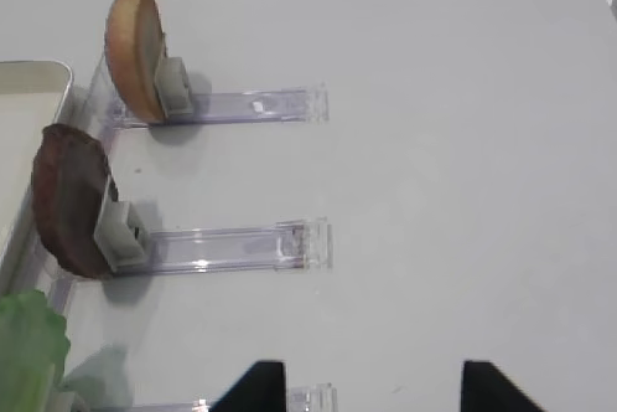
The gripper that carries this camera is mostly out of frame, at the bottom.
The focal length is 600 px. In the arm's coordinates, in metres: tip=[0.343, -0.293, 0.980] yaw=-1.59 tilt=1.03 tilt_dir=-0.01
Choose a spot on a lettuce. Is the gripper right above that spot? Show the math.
Lettuce: at (17, 407)
Where the gripper would land: below the image
Gap right in the image: about -0.163 m
Gap up in the image: about 0.066 m
Image right, in the arm's axes = (cos(yaw), sin(yaw)) = (cos(-1.59), sin(-1.59)) = (-0.019, -1.000)
Image up, in the arm's axes = (-sin(yaw), cos(yaw)) = (1.000, -0.019)
Move = gap right * image right + gap up * image up = -0.163 * (-0.019, -1.000) + 0.066 * (1.000, -0.019) = (0.069, 0.162) m
Goal = tip + move = (0.343, -0.293) + (0.069, 0.162) = (0.412, -0.131) m
Length of the move = sqrt(0.069^2 + 0.162^2) = 0.176 m
Lined up (within 0.02 m)? 0.176 >= 0.02, so no
